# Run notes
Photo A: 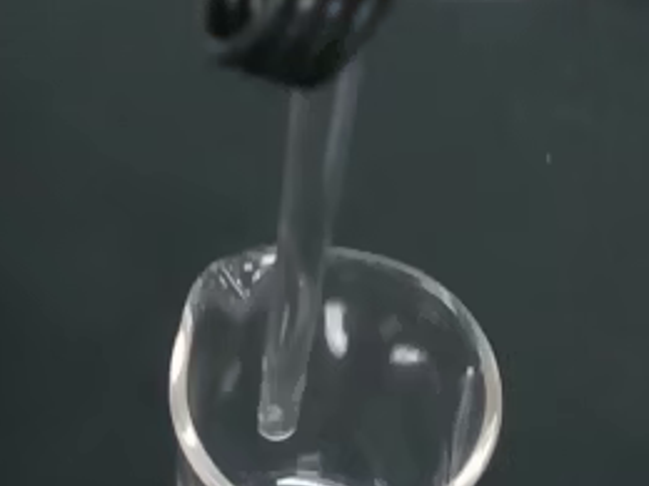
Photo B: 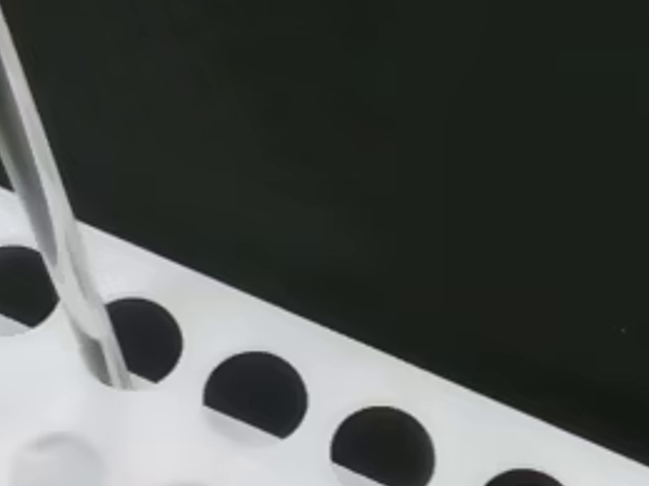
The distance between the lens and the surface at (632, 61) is 0.468 meters.
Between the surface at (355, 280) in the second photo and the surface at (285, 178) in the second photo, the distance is 0.038 meters.
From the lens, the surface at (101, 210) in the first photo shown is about 0.454 meters away.
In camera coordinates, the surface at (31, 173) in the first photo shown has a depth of 0.460 meters.
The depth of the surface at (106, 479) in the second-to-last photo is 0.403 meters.
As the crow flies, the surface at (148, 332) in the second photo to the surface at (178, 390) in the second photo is 0.101 meters.
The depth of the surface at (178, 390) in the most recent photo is 0.316 meters.
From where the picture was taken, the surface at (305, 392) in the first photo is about 0.371 meters away.
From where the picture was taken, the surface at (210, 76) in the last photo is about 0.452 meters away.
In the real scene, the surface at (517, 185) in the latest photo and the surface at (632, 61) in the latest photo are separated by 0.057 meters, point to point.
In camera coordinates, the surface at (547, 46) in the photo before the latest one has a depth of 0.507 meters.
